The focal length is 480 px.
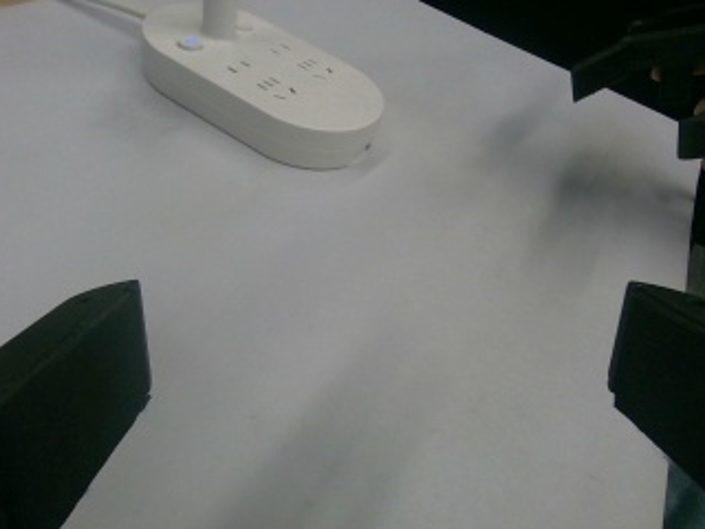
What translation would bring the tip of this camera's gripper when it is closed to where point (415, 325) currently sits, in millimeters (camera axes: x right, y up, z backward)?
(26, -23, -132)

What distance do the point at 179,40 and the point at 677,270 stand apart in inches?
14.52

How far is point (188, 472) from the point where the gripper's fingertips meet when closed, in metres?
0.11

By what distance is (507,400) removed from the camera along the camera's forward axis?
0.23 m

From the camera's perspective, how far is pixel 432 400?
0.721ft

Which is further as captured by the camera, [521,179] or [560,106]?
[560,106]

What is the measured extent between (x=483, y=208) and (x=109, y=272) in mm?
231

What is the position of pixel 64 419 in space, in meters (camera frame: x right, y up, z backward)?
(-0.039, -0.021, -0.063)

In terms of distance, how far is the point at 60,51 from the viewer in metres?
0.32

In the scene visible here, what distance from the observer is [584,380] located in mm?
250

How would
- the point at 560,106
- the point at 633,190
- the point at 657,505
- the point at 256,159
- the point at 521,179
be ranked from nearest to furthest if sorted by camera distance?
the point at 657,505
the point at 256,159
the point at 521,179
the point at 633,190
the point at 560,106

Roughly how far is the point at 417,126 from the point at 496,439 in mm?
242

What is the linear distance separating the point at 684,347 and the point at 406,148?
28.9 cm

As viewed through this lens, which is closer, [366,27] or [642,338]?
[642,338]

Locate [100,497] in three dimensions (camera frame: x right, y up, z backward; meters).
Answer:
(-0.087, -0.080, -0.161)

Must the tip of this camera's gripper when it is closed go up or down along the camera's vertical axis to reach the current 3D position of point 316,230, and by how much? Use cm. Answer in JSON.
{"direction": "up", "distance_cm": 2.7}

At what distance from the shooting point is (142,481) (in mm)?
167

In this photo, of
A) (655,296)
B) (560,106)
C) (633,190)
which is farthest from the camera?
(560,106)

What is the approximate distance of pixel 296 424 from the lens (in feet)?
0.64

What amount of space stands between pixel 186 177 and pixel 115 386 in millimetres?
217

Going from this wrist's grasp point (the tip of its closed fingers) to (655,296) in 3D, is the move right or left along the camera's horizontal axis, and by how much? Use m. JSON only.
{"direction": "right", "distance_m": 0.045}

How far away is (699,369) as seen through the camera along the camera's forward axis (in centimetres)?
7.3

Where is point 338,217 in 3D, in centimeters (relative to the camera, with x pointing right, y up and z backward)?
(-0.9, 2.8, -28.2)

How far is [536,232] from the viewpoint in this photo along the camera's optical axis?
0.32 m

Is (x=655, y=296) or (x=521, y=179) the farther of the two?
(x=521, y=179)

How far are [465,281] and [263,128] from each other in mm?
150

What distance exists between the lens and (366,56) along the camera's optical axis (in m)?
0.43
